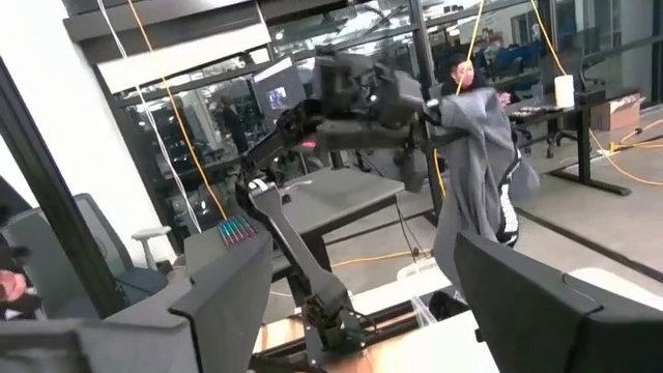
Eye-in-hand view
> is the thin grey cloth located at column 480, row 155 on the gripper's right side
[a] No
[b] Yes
[b] Yes
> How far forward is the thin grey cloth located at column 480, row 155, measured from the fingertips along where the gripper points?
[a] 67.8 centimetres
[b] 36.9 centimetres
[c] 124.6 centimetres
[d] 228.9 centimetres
[b] 36.9 centimetres
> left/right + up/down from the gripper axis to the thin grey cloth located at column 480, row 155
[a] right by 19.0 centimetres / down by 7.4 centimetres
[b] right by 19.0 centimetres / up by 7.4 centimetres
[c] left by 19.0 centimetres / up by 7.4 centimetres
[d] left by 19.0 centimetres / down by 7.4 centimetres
[a] right by 19.0 centimetres / down by 7.4 centimetres
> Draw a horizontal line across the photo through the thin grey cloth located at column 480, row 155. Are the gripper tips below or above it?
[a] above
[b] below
[b] below
